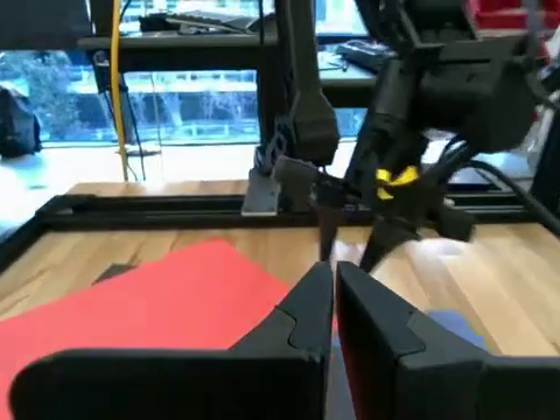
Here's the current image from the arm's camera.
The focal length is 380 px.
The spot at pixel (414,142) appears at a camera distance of 31.2 centimetres.
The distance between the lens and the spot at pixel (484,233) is 53.2 centimetres.
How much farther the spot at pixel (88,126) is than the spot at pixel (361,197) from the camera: 291.3 centimetres.
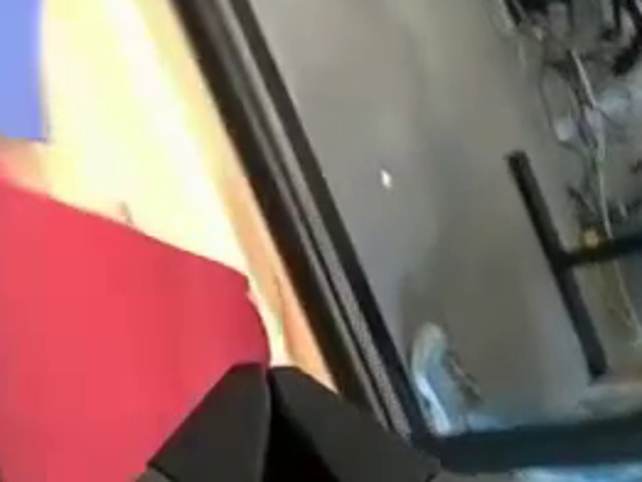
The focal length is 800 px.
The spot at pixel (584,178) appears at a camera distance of 309.0 centimetres.
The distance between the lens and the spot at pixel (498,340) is 230.9 centimetres.
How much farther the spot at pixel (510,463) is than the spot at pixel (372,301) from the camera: 85.8 centimetres.
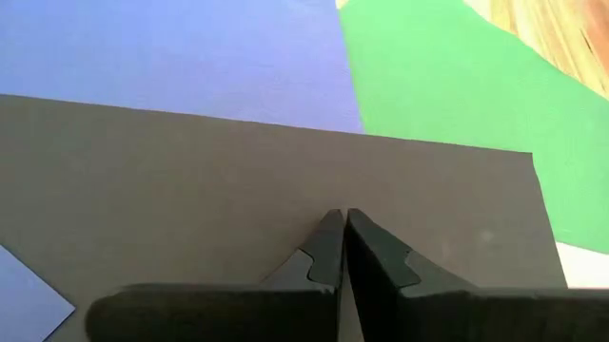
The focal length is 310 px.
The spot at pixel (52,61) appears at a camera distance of 10.5 centimetres.
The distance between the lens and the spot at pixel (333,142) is 11.8 centimetres.
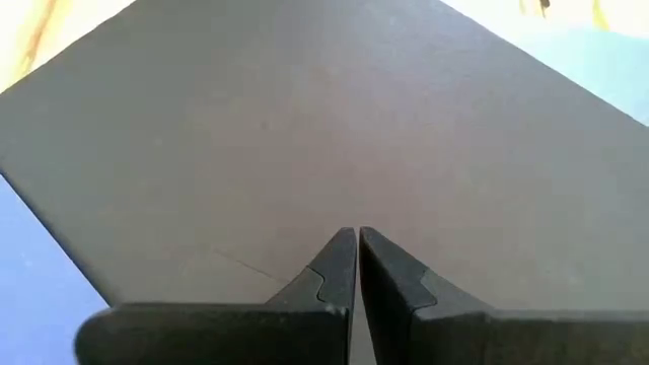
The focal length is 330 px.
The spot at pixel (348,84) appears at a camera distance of 14.9 centimetres.
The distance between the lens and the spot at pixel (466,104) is 15.2 centimetres.
